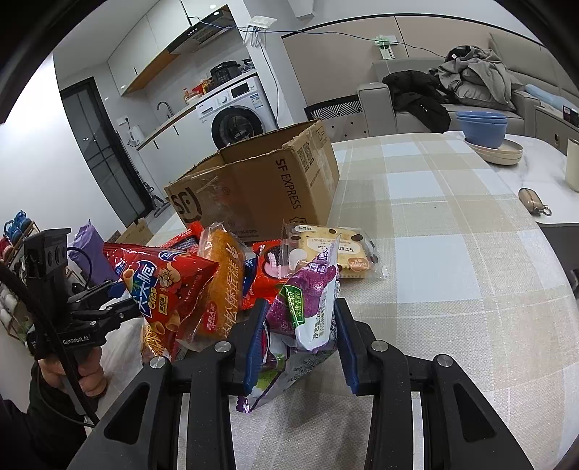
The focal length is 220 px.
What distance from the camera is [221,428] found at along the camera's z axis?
4.2 cm

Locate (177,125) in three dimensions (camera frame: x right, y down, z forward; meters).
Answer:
(-1.273, -1.292, 1.785)

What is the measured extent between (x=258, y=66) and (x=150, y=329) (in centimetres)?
193.9

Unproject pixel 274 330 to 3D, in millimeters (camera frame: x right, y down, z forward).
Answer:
(-13, 41, 107)

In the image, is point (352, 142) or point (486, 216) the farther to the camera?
point (352, 142)

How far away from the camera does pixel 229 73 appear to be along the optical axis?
5.020 feet

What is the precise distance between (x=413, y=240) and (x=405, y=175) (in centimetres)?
15.9

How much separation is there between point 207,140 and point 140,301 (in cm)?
220.7

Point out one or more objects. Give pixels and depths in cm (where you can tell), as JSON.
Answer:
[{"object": "purple-and-white packet", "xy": [308, 307], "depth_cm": 10.2}, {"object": "small key pouch", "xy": [532, 201]}, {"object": "tablecloth", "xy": [452, 289], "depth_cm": 16.0}, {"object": "yellow cake pack", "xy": [337, 253]}, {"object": "cream cup", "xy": [574, 163]}, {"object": "plate", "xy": [503, 152]}]

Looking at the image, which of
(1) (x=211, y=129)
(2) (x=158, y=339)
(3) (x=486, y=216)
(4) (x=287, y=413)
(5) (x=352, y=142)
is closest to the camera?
(4) (x=287, y=413)

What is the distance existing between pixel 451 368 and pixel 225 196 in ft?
0.862

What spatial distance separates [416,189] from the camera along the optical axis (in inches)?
11.05

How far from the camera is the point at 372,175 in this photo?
34.4 cm

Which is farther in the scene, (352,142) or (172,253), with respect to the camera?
(352,142)

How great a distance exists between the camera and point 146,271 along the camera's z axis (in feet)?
0.428

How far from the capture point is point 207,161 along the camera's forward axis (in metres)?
0.364

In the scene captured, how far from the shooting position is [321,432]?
0.372ft

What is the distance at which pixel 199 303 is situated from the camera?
0.153 metres
